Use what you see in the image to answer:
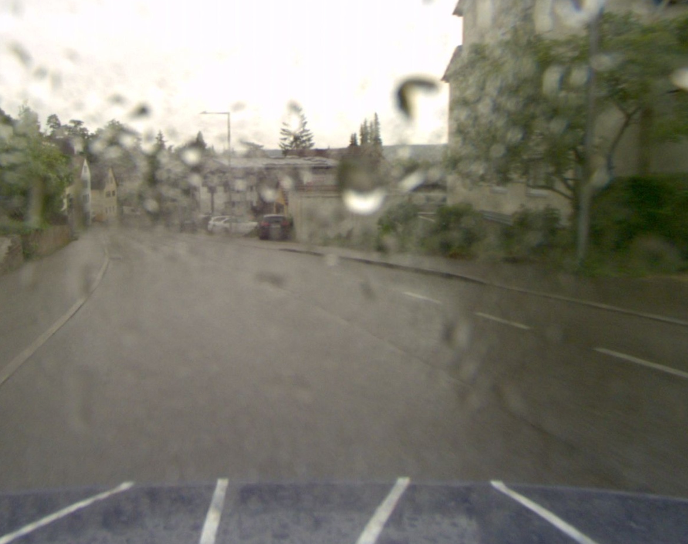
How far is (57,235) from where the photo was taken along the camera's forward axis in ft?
77.5

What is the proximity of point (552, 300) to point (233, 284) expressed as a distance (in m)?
6.36

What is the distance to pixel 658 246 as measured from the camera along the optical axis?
10392 mm

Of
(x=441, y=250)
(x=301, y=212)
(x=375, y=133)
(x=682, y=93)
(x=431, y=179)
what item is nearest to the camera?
(x=682, y=93)

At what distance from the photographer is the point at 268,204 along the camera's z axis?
4524 centimetres

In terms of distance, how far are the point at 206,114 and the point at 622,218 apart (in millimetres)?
26939

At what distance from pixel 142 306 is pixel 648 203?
896 centimetres

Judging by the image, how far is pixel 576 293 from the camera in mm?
10654

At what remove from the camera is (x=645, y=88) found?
1091 centimetres

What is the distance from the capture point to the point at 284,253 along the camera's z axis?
20.5 meters

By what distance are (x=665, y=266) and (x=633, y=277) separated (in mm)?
539

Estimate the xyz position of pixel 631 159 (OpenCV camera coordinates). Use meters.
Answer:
(6.23, -2.64, 13.67)

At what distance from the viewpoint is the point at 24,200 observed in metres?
18.3

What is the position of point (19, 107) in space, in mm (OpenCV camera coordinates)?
(-17815, -8930, 25467)

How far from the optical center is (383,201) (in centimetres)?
3019

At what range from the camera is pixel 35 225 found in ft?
56.2

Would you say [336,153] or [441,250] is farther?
[336,153]

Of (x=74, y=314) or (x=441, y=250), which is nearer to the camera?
(x=74, y=314)

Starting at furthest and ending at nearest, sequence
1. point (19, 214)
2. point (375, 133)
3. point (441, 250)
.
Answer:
point (375, 133)
point (19, 214)
point (441, 250)

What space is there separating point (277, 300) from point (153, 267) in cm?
845

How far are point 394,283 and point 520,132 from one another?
12.0 feet

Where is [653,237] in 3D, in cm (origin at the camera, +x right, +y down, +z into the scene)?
(495, -66, 1037)

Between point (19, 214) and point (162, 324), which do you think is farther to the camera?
point (19, 214)
